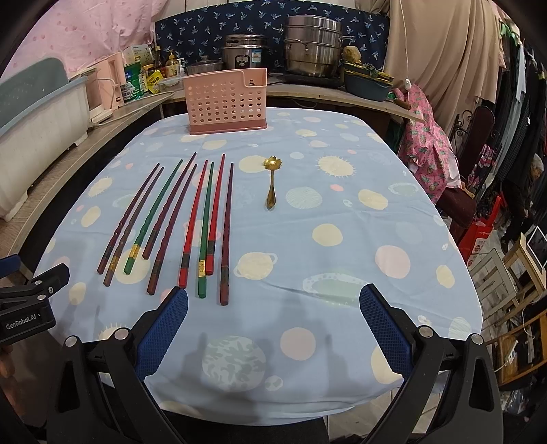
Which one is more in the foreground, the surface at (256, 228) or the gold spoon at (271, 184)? surface at (256, 228)
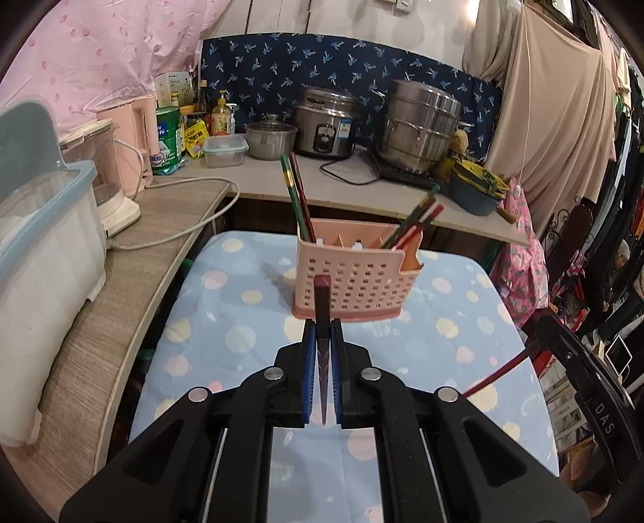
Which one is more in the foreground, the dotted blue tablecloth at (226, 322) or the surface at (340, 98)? dotted blue tablecloth at (226, 322)
